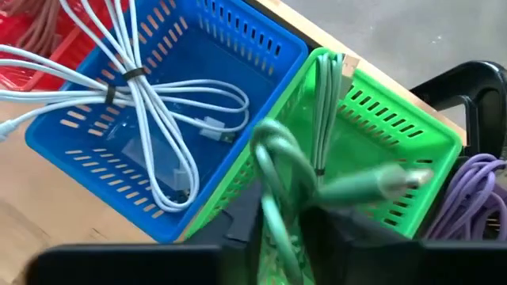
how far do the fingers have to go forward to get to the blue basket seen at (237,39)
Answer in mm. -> 120 mm.
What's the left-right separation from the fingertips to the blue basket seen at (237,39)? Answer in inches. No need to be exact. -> Left: 1 in.
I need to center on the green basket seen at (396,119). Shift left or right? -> Right.
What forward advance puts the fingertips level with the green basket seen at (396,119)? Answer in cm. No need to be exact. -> 8 cm.
